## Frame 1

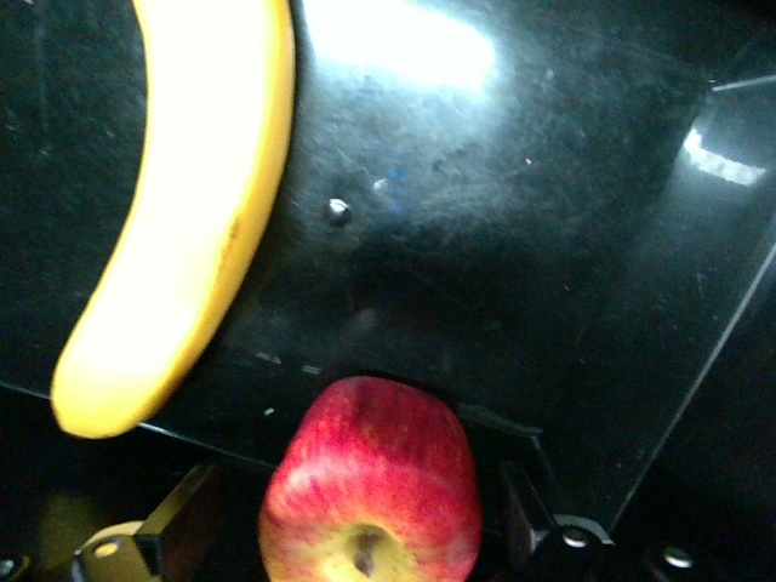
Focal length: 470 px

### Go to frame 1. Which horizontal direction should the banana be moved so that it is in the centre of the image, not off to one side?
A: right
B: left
A: right

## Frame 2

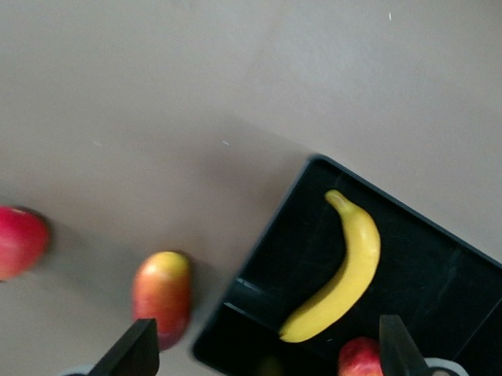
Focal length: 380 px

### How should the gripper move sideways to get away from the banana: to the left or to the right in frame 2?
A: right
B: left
B: left

